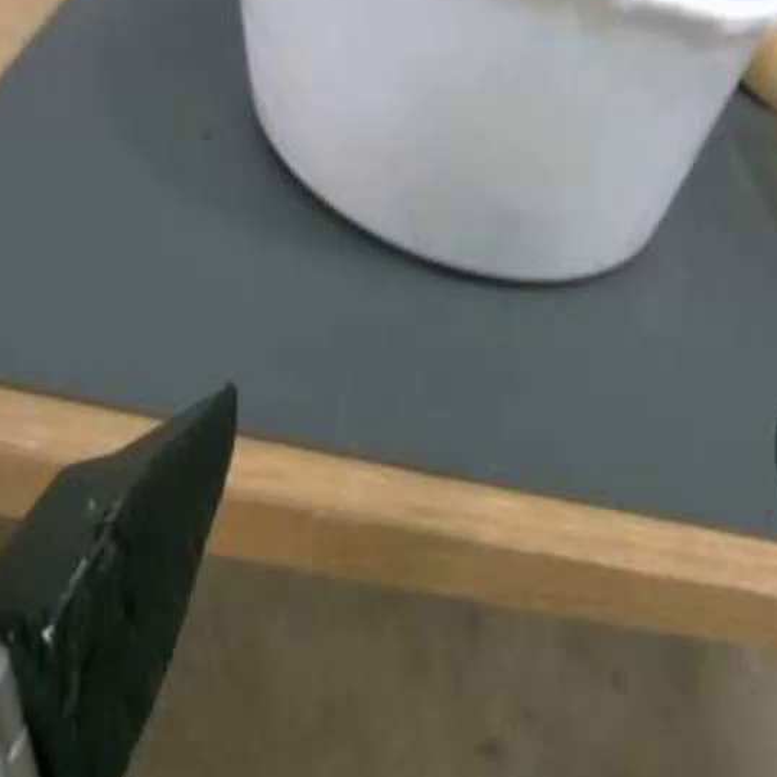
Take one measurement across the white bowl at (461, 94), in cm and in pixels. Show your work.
True size ~ 17.3 cm
Edge pixels: (254, 94), (728, 94)
Size in the image = 728 - 254 = 474 px
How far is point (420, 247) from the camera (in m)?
0.258
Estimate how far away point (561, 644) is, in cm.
111.2
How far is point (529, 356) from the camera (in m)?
0.249
